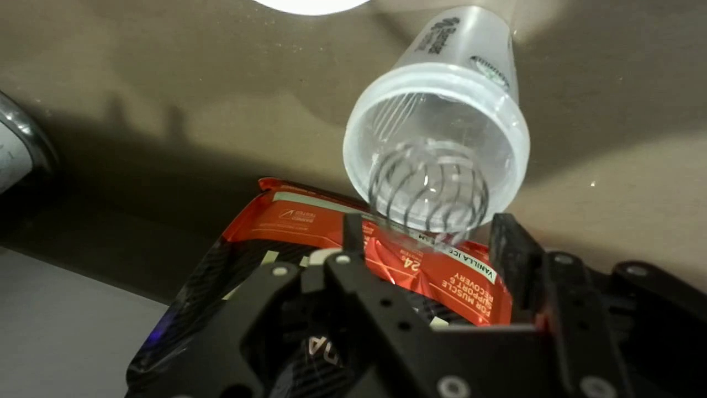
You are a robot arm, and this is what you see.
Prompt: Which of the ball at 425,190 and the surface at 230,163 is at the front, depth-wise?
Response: The ball at 425,190 sits closer.

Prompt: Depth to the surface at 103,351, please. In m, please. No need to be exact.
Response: 0.49 meters, roughly.

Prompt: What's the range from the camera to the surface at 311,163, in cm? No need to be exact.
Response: I'd say 42 centimeters.

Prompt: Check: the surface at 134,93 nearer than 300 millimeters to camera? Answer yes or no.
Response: no

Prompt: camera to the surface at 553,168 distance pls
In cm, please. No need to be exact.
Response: Somewhere near 33 centimeters.

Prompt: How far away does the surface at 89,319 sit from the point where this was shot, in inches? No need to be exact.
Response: Somewhere near 20 inches.

